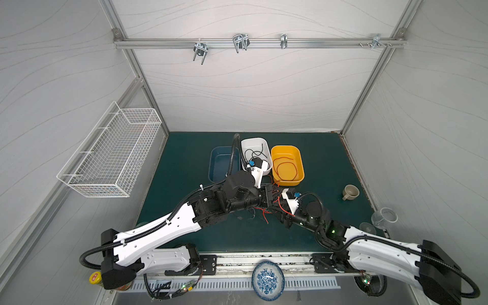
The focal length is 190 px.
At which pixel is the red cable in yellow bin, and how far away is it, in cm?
(276, 169), 105.0 cm
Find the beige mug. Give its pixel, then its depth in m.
(350, 192), 0.955 m
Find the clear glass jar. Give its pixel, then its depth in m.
(379, 220), 0.722 m
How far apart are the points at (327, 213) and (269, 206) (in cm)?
20.9
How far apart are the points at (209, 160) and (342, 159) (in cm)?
77.5
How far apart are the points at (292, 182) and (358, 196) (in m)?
0.314
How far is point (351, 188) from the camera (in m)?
0.937
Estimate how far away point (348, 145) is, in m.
1.242
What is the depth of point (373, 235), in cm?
54.9
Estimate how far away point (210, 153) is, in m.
1.043
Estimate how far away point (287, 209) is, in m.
0.695
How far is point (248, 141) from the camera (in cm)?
109.9
